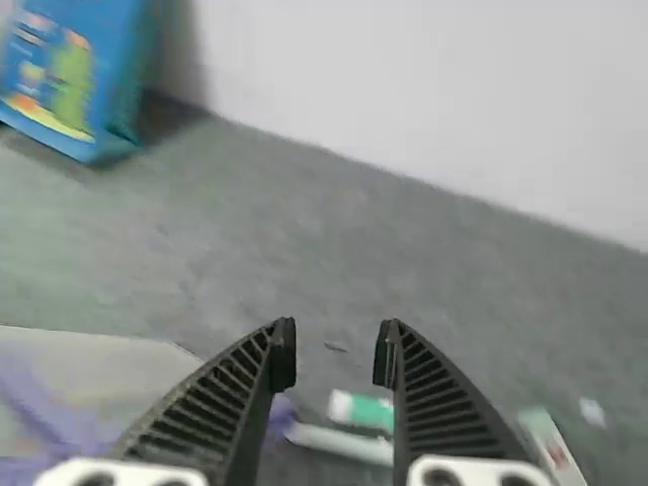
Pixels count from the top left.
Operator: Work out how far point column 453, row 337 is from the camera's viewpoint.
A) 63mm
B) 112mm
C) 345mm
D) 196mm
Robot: C)
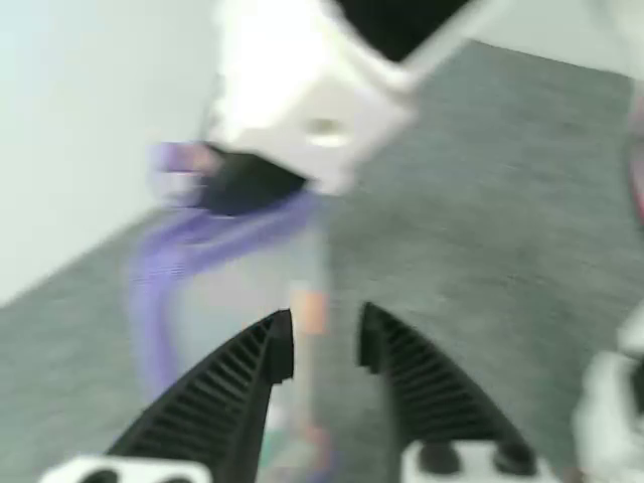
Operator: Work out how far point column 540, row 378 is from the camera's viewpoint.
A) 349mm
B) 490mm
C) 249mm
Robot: A)
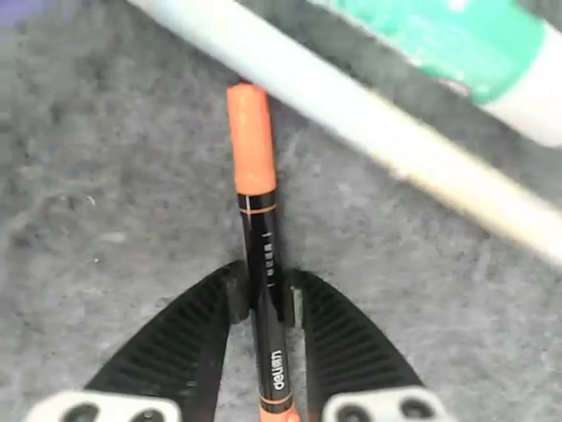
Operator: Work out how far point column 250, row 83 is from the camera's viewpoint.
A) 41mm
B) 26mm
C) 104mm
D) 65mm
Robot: C)
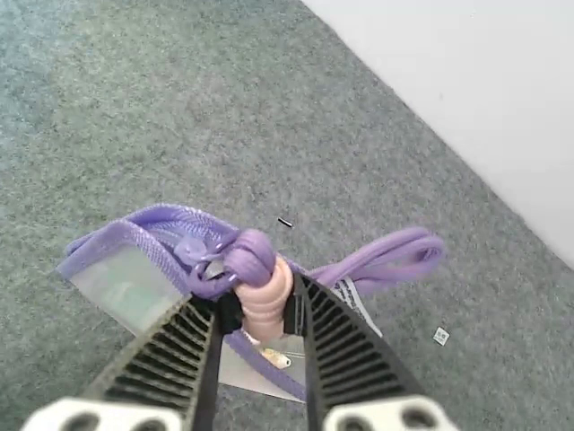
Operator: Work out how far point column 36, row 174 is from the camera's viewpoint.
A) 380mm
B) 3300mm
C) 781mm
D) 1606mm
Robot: A)
